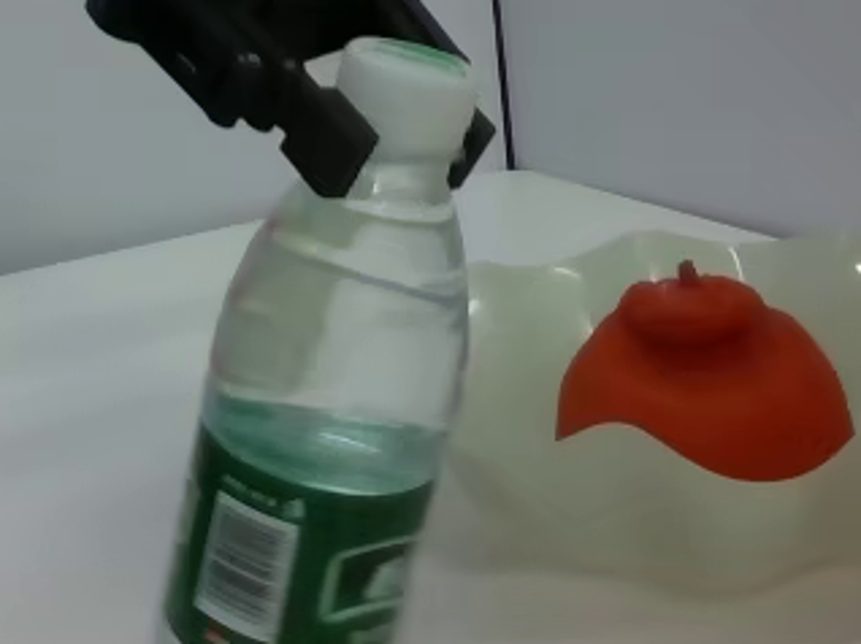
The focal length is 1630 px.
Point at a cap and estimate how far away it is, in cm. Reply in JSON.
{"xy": [407, 79], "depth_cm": 37.7}
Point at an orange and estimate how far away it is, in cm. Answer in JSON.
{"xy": [705, 380], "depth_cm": 50.3}
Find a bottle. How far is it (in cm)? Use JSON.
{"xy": [328, 507], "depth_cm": 37.4}
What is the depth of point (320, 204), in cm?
38.3
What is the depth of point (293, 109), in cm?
38.1
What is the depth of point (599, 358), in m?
0.523
